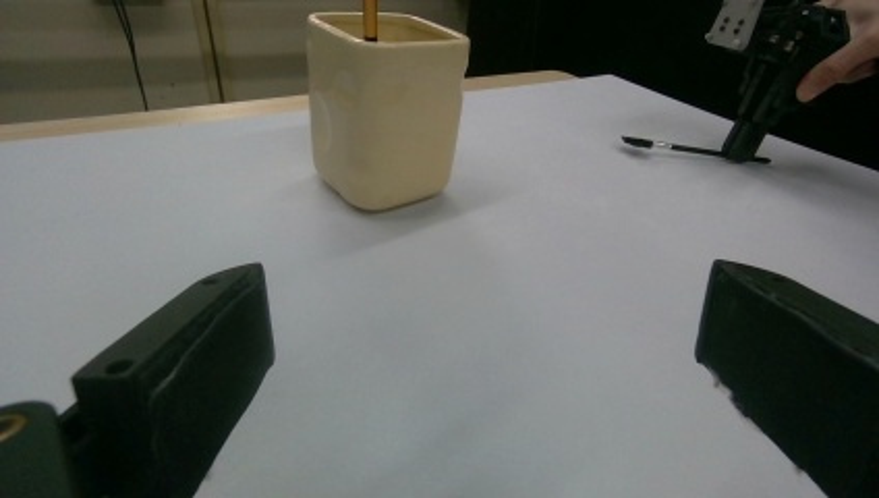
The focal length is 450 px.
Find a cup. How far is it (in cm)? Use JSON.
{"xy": [386, 96], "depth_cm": 25.4}
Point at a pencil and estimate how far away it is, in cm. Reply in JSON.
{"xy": [370, 34], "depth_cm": 23.9}
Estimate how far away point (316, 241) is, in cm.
27.7
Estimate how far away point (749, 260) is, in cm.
31.5
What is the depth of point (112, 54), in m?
1.156
